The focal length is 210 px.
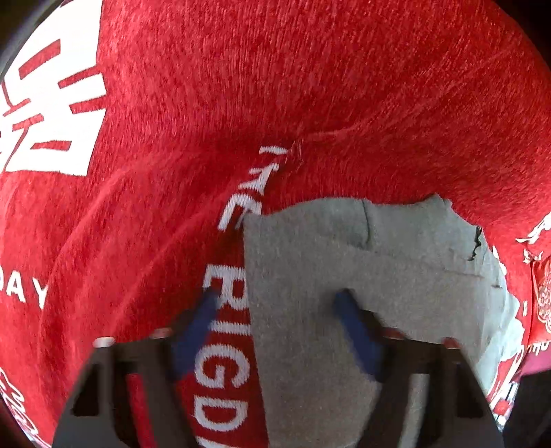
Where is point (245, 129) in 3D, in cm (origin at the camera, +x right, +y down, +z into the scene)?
(-2.5, -8.8, 16.4)

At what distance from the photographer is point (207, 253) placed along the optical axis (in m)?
0.13

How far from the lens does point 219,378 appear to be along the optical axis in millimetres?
104

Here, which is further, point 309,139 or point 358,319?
point 309,139

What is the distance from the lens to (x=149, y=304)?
11.3 cm

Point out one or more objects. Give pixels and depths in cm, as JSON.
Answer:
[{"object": "small grey garment", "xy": [310, 283], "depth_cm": 12.3}]

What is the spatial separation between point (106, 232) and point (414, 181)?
10.73 inches

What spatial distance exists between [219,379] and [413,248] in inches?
6.65

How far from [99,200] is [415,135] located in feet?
0.88

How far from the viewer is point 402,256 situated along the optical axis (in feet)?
0.47

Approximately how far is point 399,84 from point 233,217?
0.473 ft

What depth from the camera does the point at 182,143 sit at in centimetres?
16.6

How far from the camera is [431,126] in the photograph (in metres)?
0.11

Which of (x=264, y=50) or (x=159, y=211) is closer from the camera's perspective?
(x=264, y=50)

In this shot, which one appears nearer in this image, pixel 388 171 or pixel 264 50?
pixel 264 50

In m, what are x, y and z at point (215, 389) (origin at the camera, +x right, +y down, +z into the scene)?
(-0.036, 0.095, 0.101)

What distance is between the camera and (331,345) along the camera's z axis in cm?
11.0

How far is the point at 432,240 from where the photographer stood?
0.15 meters
